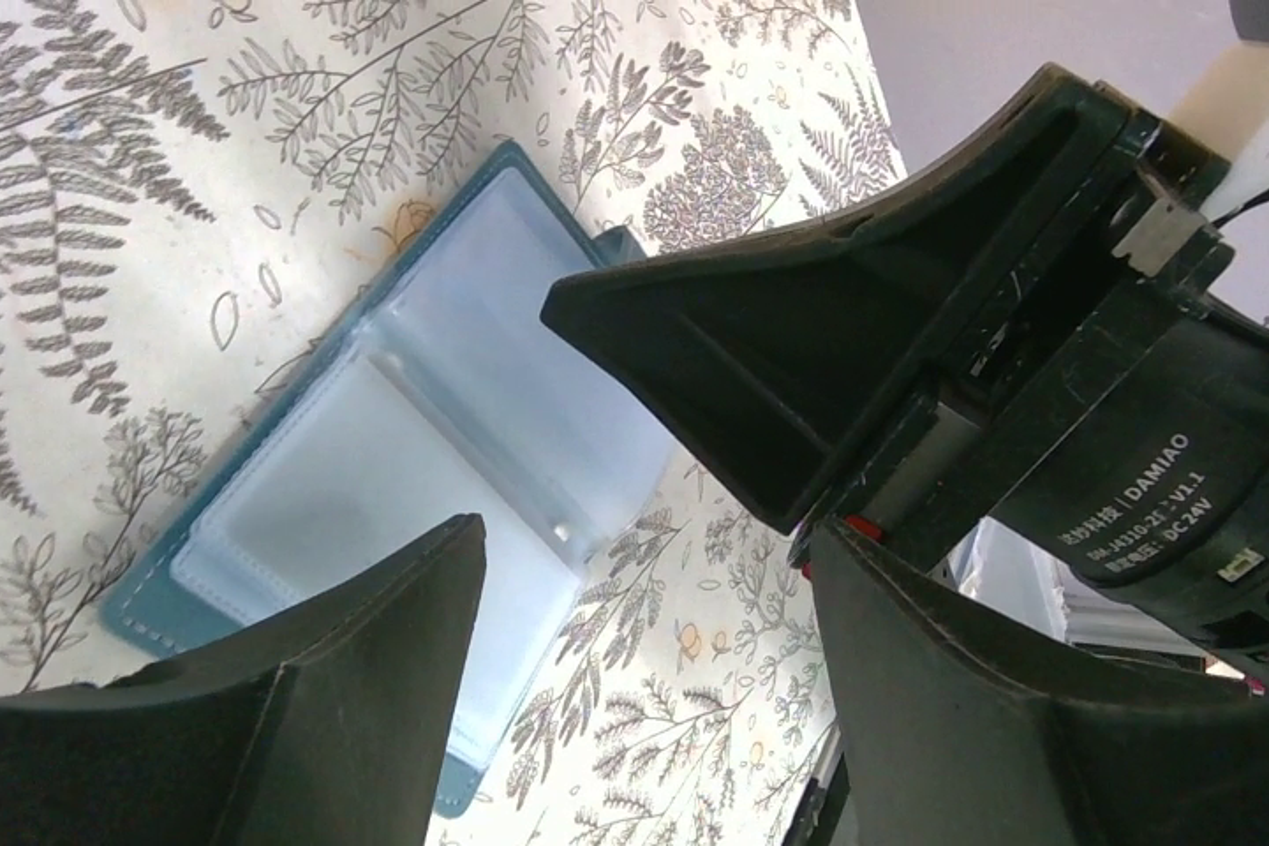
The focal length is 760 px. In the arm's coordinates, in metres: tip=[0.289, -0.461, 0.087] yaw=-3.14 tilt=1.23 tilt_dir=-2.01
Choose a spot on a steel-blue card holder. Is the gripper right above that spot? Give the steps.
Steel-blue card holder: pixel (445, 415)
Where the gripper would land: (424, 529)
Gap right in the image ≈ 0.003 m
Gap up in the image ≈ 0.030 m
Image right, in the arm's axes = (cos(yaw), sin(yaw)) = (cos(-3.14), sin(-3.14)) = (-1.000, -0.002)
Image up, in the arm's axes = (-sin(yaw), cos(yaw)) = (0.002, -1.000)
Move = gap right × image right + gap up × image up = 0.003 × (-1.000, -0.002) + 0.030 × (0.002, -1.000) = (-0.003, -0.030) m
Goal = tip + move = (0.289, -0.461) + (-0.003, -0.030) = (0.286, -0.491) m
Distance to move = √((-0.003)² + (-0.030)²) = 0.030 m
Lined up (within 0.02 m)? 0.030 ≥ 0.02, so no
